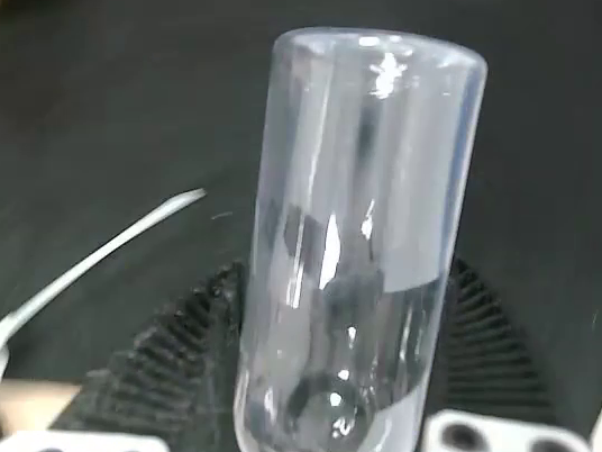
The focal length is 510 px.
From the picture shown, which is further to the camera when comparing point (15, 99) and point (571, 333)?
point (571, 333)

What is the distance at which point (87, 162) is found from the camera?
18.1 cm

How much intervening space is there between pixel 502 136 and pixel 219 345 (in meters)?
0.144

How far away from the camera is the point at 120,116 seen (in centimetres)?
17.8

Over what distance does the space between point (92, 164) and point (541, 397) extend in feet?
0.512

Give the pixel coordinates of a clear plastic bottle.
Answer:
(364,204)

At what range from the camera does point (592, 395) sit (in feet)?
0.799

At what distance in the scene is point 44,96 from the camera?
17.2 cm

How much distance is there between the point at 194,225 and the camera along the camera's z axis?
19.4 cm

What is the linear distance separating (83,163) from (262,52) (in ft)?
0.245

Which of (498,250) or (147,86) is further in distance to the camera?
(498,250)

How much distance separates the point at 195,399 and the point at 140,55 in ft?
0.401

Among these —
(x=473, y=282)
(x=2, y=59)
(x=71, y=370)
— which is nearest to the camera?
(x=473, y=282)

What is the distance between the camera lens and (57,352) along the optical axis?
20.0 centimetres

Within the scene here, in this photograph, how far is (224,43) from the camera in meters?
0.176

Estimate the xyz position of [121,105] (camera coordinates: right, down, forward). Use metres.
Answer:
(-0.063, -0.042, 0.177)

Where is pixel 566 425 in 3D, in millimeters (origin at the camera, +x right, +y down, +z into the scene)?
(46, 34, 89)

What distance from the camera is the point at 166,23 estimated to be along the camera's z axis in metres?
0.171
